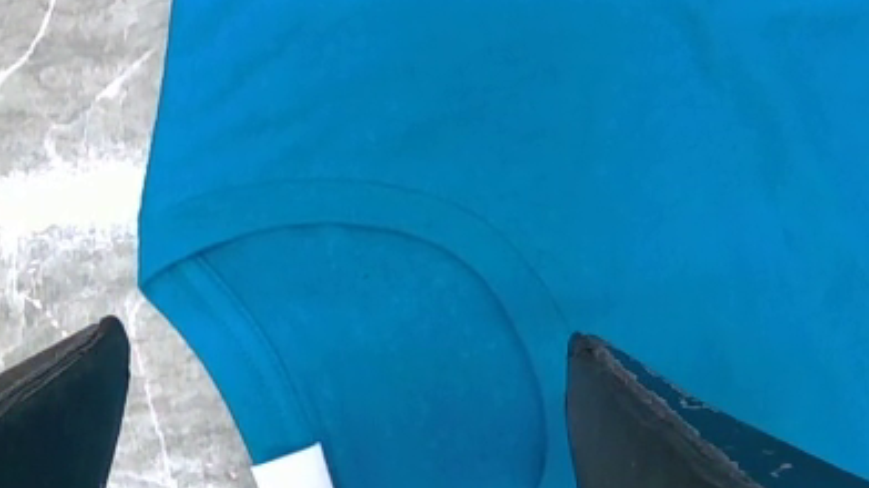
Does the TCP fall short of the white label seen at [295, 484] after 3 inches along its heading?
(A) Yes
(B) No
(B)
What's the horizontal offset of the teal-blue t-shirt seen at [659, 32] from the tool tip in this view?
(A) 4.0 inches to the right
(B) 4.0 inches to the left
(A)
How much do the fingers need to go left or right to get in line with the white label seen at [295, 484]?
(A) 0.8 inches to the right
(B) 0.8 inches to the left
(B)
How far ahead of the fingertips, in the direction they point, is the teal-blue t-shirt seen at [659, 32]?
(A) 6.7 inches
(B) 3.4 inches
(A)
